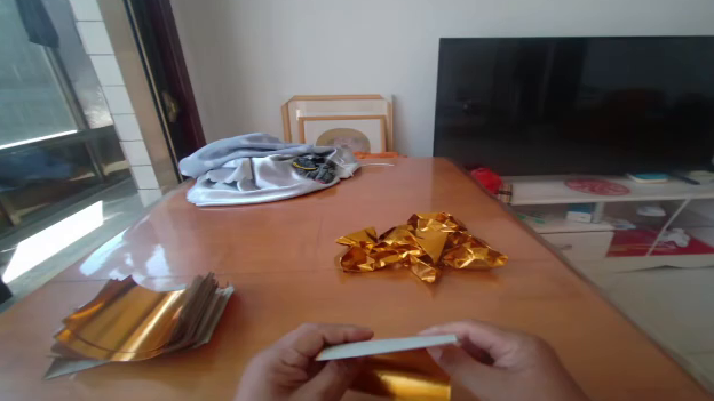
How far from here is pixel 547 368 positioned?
0.262 m

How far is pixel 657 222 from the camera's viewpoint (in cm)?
183.0

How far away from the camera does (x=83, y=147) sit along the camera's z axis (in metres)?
3.136

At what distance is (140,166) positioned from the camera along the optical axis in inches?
62.43

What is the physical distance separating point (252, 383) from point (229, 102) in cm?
162.4

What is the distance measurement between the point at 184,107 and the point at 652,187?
77.41 inches

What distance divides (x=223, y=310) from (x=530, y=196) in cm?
129.4

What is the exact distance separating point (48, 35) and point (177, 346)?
2.607 metres

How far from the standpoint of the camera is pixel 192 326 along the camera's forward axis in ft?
1.418

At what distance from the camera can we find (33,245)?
7.882 feet

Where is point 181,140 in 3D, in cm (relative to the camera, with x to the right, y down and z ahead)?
(-67.3, -31.8, 142.0)

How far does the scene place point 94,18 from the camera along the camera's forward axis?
1.176 metres

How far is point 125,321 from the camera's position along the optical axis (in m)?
0.433

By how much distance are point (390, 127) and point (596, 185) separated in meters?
0.946

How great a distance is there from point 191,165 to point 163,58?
60.1cm

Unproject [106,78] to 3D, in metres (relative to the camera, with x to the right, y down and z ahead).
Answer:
(-0.913, -0.602, 1.336)

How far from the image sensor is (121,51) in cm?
122.6

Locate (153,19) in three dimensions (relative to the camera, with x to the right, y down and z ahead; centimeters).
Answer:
(-66.5, -79.6, 116.4)
